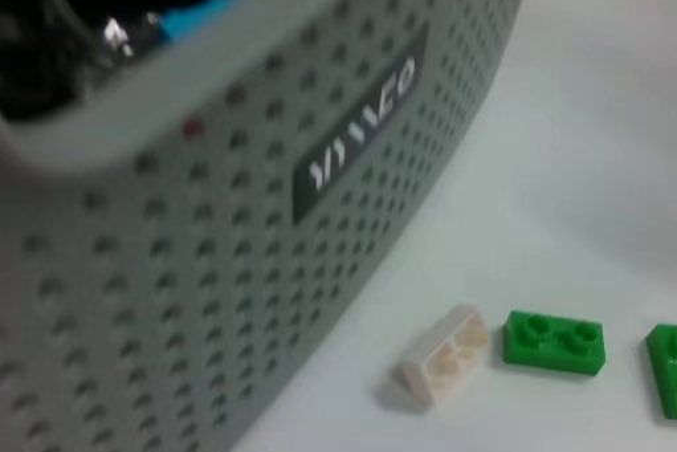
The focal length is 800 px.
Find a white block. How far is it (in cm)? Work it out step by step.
Location: (453, 346)
Opposite edges: (411, 390), (481, 319)
Size in the image = sqrt((481 - 411)^2 + (390 - 319)^2) = 100 px
Actual size ≈ 3.3 cm
Depth = focal length * actual size / size in the image = 800 * 3.3 / 100 = 26.4 cm
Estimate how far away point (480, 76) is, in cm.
28.5
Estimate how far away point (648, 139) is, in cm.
34.5
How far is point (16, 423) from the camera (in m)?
0.127
